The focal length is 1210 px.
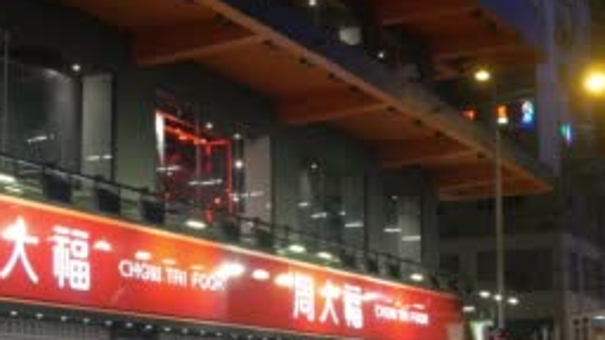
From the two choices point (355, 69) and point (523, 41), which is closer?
point (355, 69)

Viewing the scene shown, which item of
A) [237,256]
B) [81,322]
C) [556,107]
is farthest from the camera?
[556,107]

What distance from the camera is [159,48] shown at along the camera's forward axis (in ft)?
73.8

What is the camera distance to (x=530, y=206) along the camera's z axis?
61.5 meters

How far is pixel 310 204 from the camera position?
94.7 ft

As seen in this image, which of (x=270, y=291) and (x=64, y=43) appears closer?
(x=64, y=43)

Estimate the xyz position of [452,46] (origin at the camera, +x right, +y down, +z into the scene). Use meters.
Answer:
(3.99, -3.29, 32.50)

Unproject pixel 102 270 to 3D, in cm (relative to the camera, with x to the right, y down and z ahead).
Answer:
(-329, 166, 1991)

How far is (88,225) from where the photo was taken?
19.7 m

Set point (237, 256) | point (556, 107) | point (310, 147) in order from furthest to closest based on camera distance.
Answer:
point (556, 107) > point (310, 147) > point (237, 256)

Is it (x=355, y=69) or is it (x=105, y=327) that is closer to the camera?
(x=105, y=327)

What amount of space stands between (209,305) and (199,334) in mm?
990

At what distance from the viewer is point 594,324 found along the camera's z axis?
4068cm

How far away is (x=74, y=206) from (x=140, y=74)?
4359 millimetres

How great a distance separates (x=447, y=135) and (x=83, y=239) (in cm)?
1353

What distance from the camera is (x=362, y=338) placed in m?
28.8

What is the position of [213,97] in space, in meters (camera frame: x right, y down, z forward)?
(-1.85, -1.50, 25.35)

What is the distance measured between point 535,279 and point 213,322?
40.5m

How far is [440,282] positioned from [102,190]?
15.7 metres

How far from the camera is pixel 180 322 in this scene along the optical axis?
864 inches

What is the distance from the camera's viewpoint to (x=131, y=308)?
67.2ft

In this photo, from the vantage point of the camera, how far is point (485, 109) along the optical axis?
143 feet

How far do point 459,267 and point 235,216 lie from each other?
1649 inches
